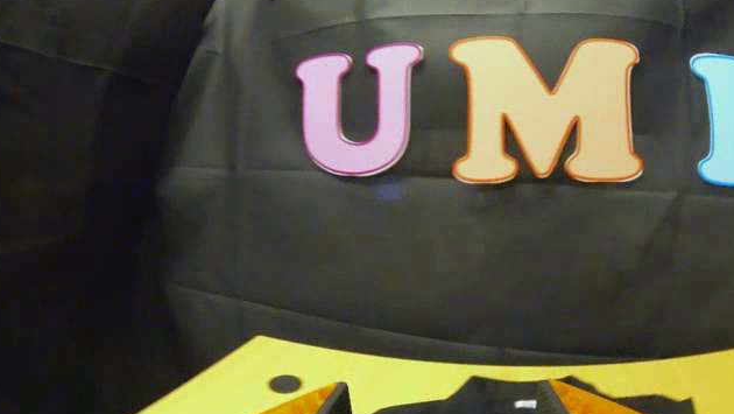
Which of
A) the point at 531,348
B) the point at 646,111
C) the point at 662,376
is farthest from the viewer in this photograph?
the point at 531,348

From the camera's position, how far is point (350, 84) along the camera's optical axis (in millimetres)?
728

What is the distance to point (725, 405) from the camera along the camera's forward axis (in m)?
0.240

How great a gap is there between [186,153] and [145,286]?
40.2 centimetres

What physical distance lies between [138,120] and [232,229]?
38.5 centimetres

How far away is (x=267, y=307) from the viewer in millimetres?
834

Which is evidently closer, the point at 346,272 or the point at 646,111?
the point at 646,111

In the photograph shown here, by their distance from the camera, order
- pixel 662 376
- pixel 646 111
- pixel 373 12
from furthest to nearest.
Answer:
pixel 373 12 → pixel 646 111 → pixel 662 376

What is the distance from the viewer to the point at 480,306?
0.637 metres

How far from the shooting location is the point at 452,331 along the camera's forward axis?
2.188ft

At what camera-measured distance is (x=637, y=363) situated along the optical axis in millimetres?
427

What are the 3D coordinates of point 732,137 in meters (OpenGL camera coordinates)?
(0.602, 0.143, -0.382)

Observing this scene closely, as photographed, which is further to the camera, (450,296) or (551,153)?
(450,296)

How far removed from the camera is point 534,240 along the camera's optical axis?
0.587 m

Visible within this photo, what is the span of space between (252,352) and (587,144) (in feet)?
2.272

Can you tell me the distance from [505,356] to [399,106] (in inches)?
23.02

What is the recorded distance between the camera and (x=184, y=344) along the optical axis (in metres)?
0.907

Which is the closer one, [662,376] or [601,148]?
[662,376]

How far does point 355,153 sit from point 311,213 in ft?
0.564

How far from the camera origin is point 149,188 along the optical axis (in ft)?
2.751

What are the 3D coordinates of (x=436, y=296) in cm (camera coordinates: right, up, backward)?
(12.7, -19.4, -67.4)

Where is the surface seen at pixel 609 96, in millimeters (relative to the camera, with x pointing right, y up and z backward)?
(404, 222, -506)

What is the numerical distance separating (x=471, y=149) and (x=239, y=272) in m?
0.617
